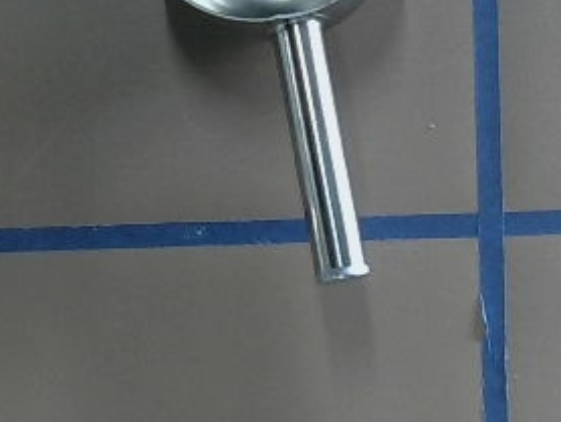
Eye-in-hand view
How far is it from point (418, 344) over to point (406, 182) in centimetres?
Around 7 centimeters.
How far apart are point (97, 136) and point (545, 388) in real space, point to point in centimetres?
Around 21 centimeters.
Could you estimate how far point (406, 182) is from the camera in centimetres?
Around 38 centimeters.
